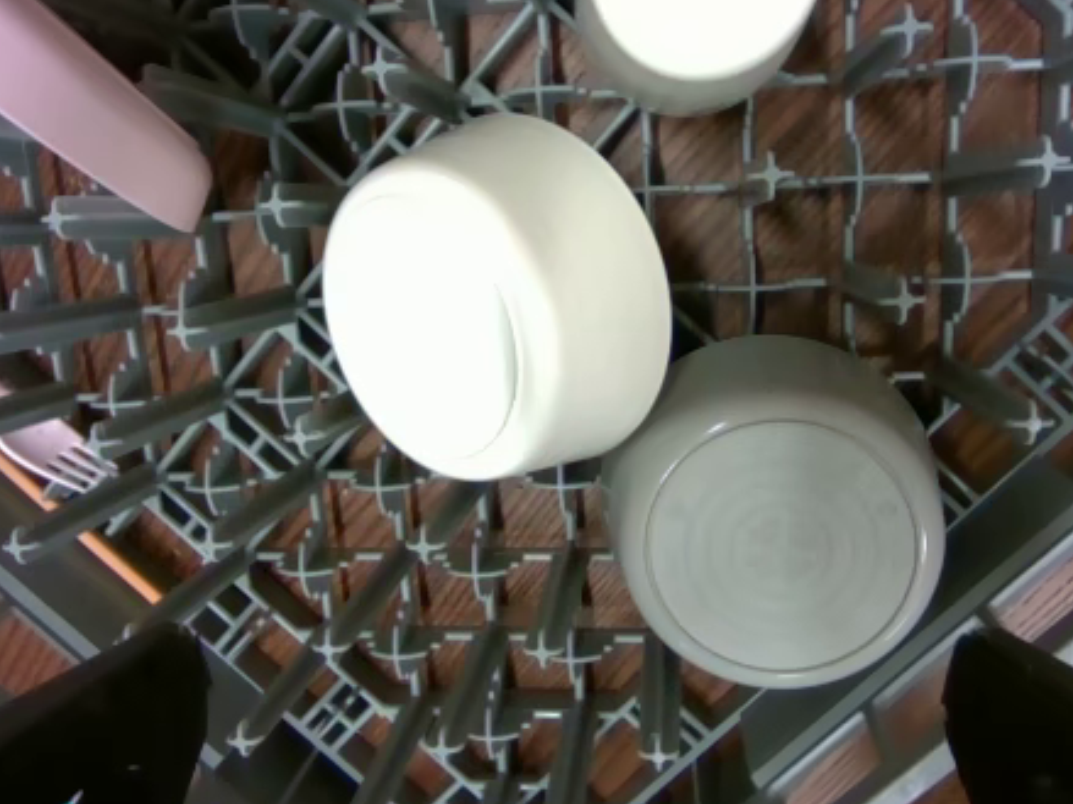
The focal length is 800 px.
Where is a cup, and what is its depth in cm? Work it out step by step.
Pixel: (768, 480)
Edges: (743, 337), (805, 686)
Size in the image = √((805 - 743)² + (686 - 337)²) = 354 px
Real size ≈ 11.6 cm
Distance from the camera = focal length · real size / size in the image = 800 · 11.6 / 354 = 26.2 cm
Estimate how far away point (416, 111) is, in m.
0.28
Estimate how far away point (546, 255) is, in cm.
21.1
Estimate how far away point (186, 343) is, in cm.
29.2
